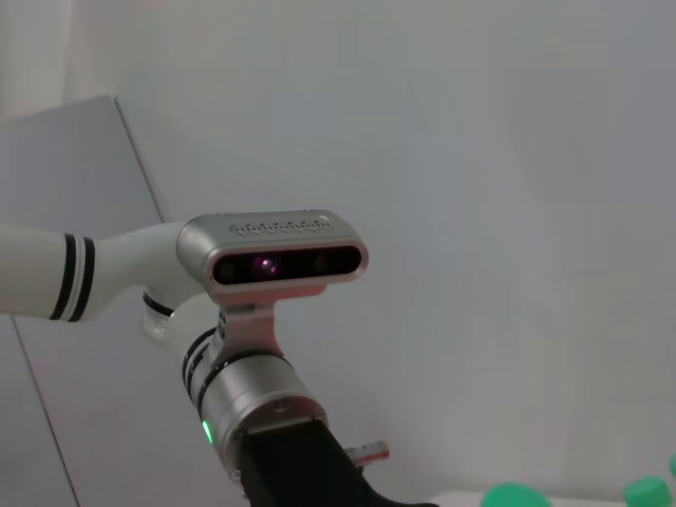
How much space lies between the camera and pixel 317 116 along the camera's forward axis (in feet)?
3.06

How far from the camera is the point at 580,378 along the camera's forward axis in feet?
2.15

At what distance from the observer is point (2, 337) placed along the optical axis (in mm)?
1302

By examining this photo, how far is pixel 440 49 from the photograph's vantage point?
692 millimetres

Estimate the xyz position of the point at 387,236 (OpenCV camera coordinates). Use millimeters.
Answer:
(57, -26, 866)

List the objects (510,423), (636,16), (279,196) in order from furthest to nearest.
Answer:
(279,196) > (510,423) > (636,16)

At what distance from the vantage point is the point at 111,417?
53.09 inches

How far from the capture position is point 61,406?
4.311ft

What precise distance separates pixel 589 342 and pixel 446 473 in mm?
353

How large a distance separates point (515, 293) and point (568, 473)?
204mm

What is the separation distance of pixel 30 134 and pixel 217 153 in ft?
2.06

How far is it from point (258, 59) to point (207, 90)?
23.1 cm

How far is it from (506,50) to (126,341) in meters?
1.09

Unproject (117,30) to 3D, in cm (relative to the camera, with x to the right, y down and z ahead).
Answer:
(-55.8, -55.3, 158.5)

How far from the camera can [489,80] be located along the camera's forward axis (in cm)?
65.1

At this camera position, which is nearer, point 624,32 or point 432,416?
point 624,32

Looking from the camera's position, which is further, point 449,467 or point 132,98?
point 132,98

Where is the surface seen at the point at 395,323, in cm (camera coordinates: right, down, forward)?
(7.1, 9.8, 90.5)

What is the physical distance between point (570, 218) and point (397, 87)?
0.900 ft

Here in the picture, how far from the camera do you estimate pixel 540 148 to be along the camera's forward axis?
2.038 feet

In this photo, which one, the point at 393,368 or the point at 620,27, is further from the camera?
the point at 393,368

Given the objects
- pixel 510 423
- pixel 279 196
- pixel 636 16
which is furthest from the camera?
pixel 279 196

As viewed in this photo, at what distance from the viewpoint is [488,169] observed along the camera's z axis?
683mm
